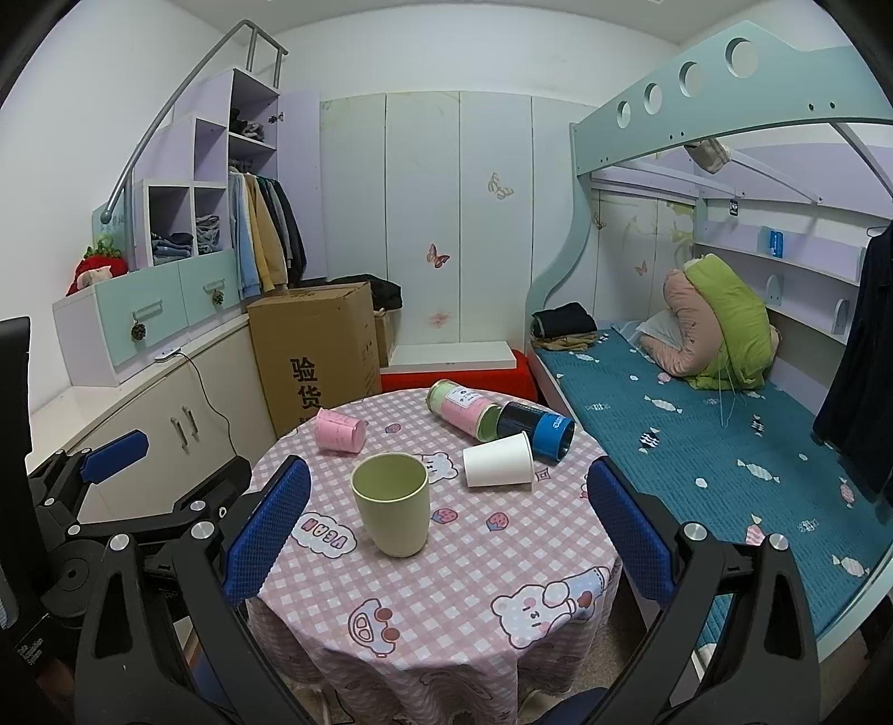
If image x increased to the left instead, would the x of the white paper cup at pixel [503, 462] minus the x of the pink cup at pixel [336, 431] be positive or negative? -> negative
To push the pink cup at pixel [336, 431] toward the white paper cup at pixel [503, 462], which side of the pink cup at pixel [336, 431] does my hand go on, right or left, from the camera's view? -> left
